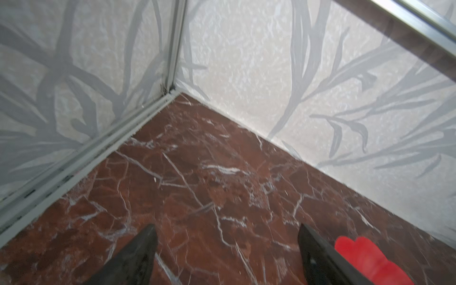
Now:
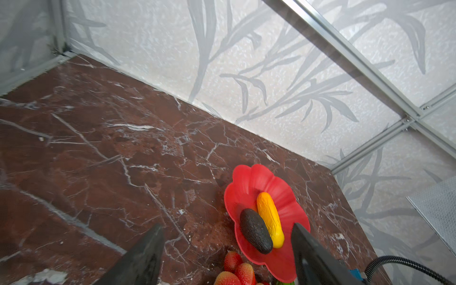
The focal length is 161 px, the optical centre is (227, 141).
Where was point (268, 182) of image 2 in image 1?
[376, 266]
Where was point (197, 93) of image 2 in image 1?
[278, 131]
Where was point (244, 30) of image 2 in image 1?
[355, 70]
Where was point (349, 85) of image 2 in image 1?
out of view
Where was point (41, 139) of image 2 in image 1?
[155, 180]
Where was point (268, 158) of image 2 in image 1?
[364, 221]
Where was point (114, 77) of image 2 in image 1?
[206, 114]
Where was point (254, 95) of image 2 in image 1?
[349, 140]
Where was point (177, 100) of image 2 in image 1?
[258, 137]
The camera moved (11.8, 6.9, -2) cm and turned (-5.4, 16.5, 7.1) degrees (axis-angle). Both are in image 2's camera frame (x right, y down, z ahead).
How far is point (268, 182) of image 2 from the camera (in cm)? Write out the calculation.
Match in image 1: (376, 266)
Lens distortion: small, but non-square pixels can throw off triangulation
Depth ≈ 48.0 cm
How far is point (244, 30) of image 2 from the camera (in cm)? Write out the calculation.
Match in image 1: (355, 70)
Lens distortion: small, but non-square pixels can throw off triangulation
Depth ≈ 47.1 cm
